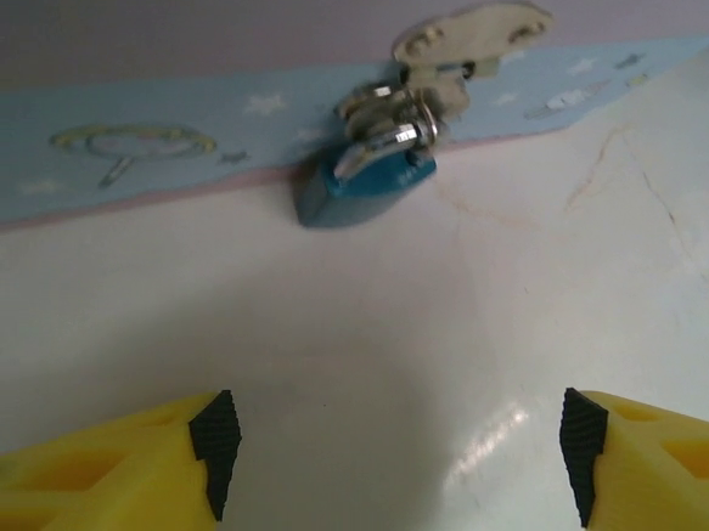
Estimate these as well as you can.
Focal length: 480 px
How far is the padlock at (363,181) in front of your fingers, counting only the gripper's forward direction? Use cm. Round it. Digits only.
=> 2
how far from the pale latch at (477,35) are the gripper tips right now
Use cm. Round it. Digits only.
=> 7
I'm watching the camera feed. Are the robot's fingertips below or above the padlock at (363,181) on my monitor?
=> below
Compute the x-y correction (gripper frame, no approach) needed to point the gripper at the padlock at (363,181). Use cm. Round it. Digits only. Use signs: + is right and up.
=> -1, 4
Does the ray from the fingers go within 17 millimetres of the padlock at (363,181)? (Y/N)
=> N
